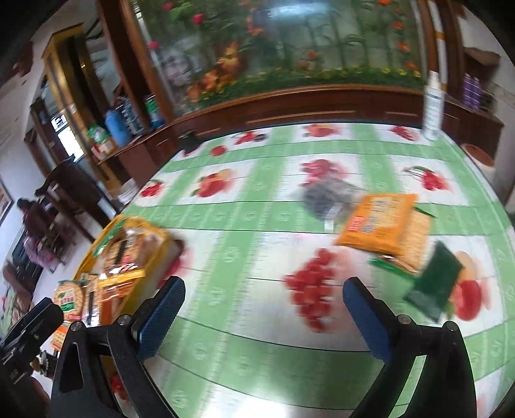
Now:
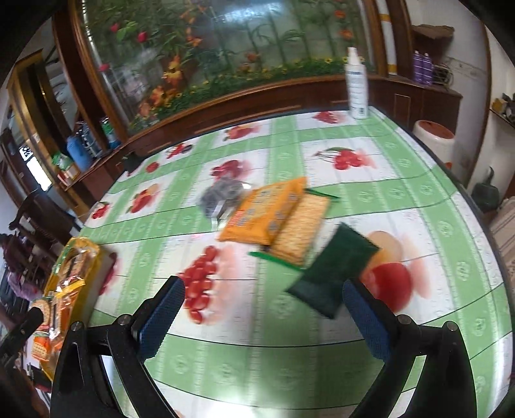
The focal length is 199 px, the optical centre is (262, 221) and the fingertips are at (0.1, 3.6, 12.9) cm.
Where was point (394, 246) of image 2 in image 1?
[472, 266]
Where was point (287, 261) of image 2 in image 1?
[404, 272]
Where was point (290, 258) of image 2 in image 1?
[409, 269]
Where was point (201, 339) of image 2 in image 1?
[323, 348]
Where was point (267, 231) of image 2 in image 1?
[397, 242]
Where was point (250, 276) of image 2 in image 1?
[369, 283]
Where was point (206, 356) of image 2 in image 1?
[328, 366]
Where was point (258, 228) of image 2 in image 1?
[389, 238]
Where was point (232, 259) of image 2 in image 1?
[349, 265]
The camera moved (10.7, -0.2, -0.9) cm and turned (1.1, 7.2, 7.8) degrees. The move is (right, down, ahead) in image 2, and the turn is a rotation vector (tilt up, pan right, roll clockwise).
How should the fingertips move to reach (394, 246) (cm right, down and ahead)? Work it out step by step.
Match in image 1: (472, 266)
Lens distortion: too large to triangulate
Estimated depth ~ 17.0 cm
Right of the camera ~ 13.6 cm
Down from the camera ~ 2.6 cm
Offset = (right, down, depth) - fingertips = (13.6, 2.6, 17.0) - (0.1, 3.6, 12.9) = (13.5, -1.0, 4.1) cm
Would closing now pinch that exact spot? no
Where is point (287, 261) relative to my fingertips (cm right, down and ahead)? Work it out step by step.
Match in image 1: (404, 272)
Lens distortion: too large to triangulate
Estimated depth ~ 18.3 cm
Right of the camera ~ 2.4 cm
Down from the camera ~ 3.8 cm
Offset = (right, down, depth) - fingertips = (2.4, 3.8, 18.3) - (0.1, 3.6, 12.9) = (2.3, 0.2, 5.4) cm
Would closing now pinch that exact spot? no
